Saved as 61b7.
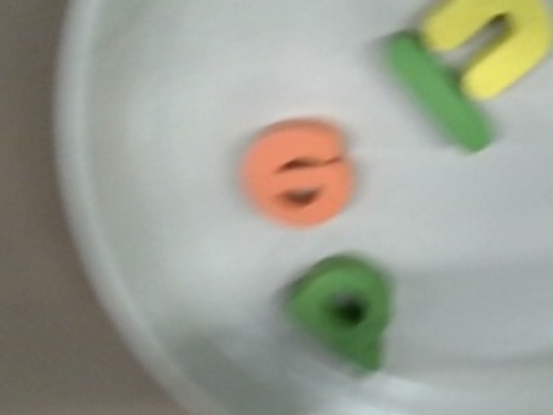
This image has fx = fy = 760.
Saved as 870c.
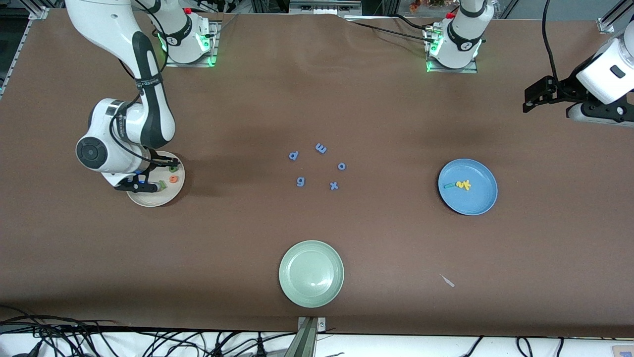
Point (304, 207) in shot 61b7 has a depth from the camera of 186 mm.
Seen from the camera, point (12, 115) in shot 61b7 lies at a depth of 192 mm.
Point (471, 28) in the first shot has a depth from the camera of 160 mm.
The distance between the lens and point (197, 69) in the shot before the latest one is 174 mm.
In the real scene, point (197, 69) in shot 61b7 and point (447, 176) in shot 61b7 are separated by 64 mm, point to point.
